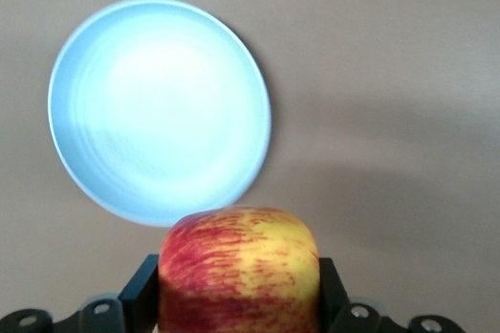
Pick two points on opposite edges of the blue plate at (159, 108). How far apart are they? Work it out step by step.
True size ~ 19.5 cm
Edges: (55, 146), (259, 72)
Size in pixels = sqrt((259 - 55)**2 + (146 - 72)**2) = 217 px
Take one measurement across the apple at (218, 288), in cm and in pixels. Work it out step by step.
True size ~ 5.6 cm
Edges: (160, 288), (318, 288)
Size in pixels = 318 - 160 = 158 px
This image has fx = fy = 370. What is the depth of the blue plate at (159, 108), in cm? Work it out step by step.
Depth = focal length * true size / size in pixels = 370 * 19.5 / 217 = 33.2 cm
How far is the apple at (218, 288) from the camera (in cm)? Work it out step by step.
Depth = focal length * true size / size in pixels = 370 * 5.6 / 158 = 13.1 cm
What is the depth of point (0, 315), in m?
0.400
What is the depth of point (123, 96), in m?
0.340
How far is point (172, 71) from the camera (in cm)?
33.3
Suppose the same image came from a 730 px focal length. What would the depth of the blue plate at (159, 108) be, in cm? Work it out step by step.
Depth = focal length * true size / size in pixels = 730 * 19.5 / 217 = 65.6 cm
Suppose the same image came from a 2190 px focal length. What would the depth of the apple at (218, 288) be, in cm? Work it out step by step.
Depth = focal length * true size / size in pixels = 2190 * 5.6 / 158 = 77.6 cm
